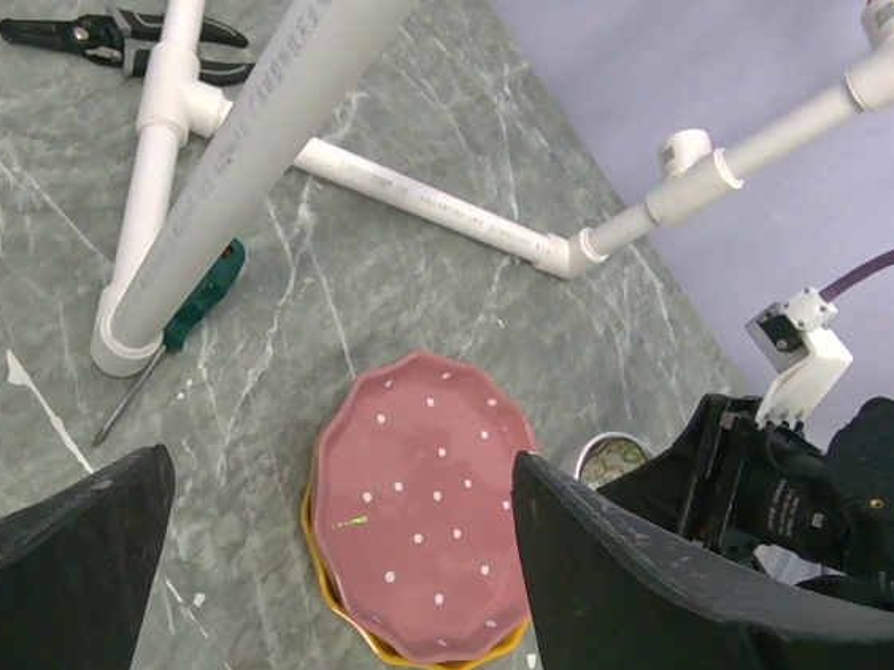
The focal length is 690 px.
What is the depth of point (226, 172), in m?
0.224
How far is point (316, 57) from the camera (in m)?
0.176
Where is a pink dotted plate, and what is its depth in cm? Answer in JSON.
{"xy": [427, 432], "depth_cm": 46.1}
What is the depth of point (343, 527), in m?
0.407
